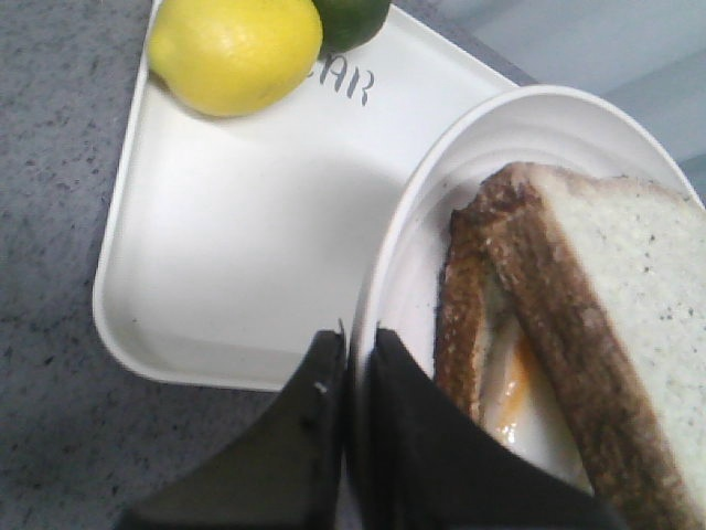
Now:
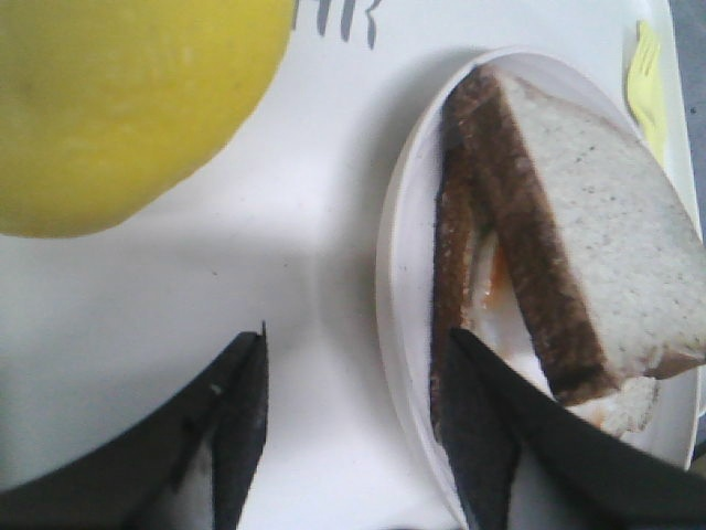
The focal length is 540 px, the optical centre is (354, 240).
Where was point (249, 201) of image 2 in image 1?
[288, 156]
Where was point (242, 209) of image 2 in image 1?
[284, 158]
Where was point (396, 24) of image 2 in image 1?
[384, 103]
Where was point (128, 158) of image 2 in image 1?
[251, 74]
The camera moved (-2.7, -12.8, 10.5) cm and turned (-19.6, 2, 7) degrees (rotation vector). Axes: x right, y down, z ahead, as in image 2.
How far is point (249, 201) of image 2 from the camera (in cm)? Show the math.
Match in image 1: (288, 156)
Lens distortion: small
With the camera's turn undone = (288, 156) rotated by (19.6, -2, -7) degrees = (236, -41)
Shift in y = -41 - 201 = -242 px
Pixels from centre = -41 - 240 = -281 px
Depth = (focal length × move down - pixels from centre × move ahead) / shift = (540 × (-12.8) - (-281) × 10.5) / (-242) = (-6912 - (-2950.5)) / (-242) = -3961.5 / (-242) = 16.4 cm
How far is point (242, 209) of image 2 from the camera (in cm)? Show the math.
Match in image 1: (284, 158)
Lens distortion: small
With the camera's turn undone = (284, 158) rotated by (19.6, -2, -7) degrees = (232, -38)
Shift in y = -38 - 209 = -247 px
Pixels from centre = -38 - 240 = -278 px
Depth = (focal length × move down - pixels from centre × move ahead) / shift = (540 × (-12.8) - (-278) × 10.5) / (-247) = (-6912 - (-2919)) / (-247) = -3993 / (-247) = 16.2 cm
